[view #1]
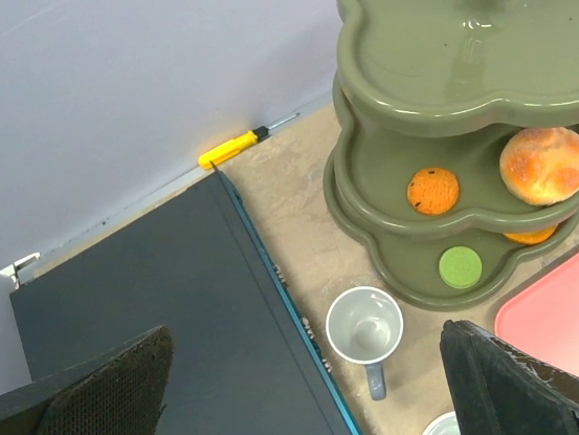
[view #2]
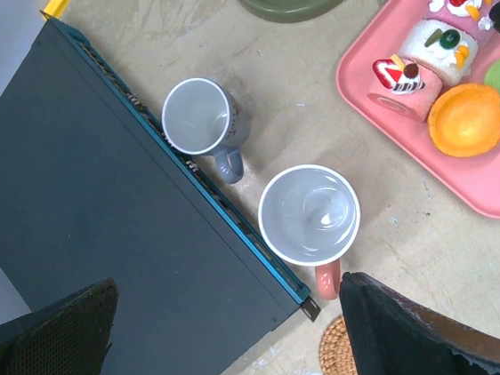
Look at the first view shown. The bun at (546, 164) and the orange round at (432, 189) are 8 cm apart.
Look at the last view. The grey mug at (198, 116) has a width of 8 cm.
